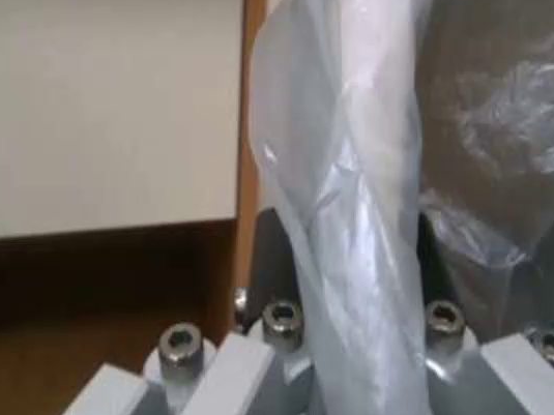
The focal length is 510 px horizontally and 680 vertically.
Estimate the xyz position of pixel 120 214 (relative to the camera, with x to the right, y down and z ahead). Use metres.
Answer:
(-0.092, 0.003, 0.296)

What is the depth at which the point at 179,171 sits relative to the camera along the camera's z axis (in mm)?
295

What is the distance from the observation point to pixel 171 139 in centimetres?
28.7

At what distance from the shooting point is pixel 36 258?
2.019ft

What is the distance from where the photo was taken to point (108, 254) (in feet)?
2.075

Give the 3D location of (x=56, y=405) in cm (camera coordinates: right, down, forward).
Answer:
(-20.5, 13.8, 47.2)

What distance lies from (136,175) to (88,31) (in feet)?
0.214

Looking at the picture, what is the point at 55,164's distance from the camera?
10.82 inches

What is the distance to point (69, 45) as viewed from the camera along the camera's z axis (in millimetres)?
254

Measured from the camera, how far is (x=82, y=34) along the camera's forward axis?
0.832ft

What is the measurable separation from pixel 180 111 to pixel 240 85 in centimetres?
3.6

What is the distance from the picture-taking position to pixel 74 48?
10.04 inches

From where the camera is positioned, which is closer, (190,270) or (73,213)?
(73,213)

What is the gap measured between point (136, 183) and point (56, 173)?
0.042 meters

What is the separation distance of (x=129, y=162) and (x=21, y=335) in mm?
325

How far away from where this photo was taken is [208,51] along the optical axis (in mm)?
273

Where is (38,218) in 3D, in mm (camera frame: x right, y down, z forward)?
(-133, 5, 284)

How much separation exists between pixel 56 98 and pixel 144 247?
0.393 meters

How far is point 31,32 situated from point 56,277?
395 mm
